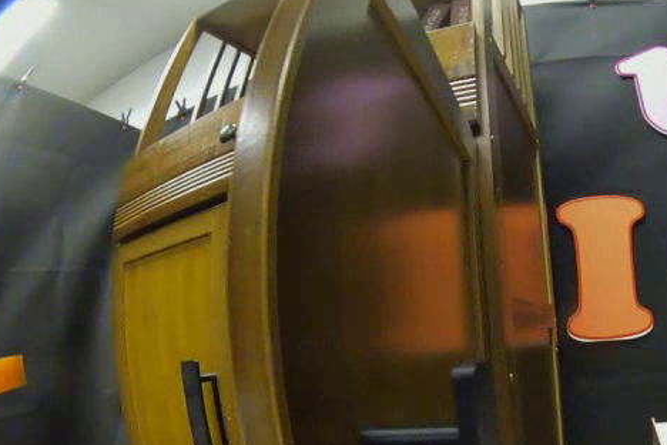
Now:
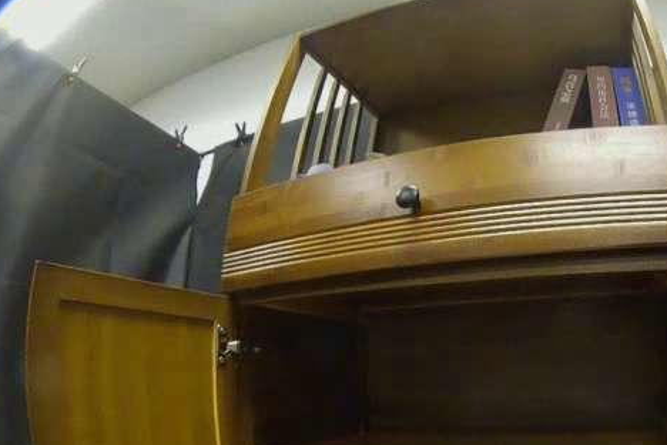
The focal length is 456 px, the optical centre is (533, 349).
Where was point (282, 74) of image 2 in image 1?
[179, 51]
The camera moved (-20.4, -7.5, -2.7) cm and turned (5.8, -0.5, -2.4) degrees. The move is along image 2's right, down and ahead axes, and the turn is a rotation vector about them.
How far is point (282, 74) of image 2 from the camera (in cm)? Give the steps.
Same point in image 1: (179, 51)
Lens distortion: too large to triangulate
Depth by eye ≈ 55.5 cm
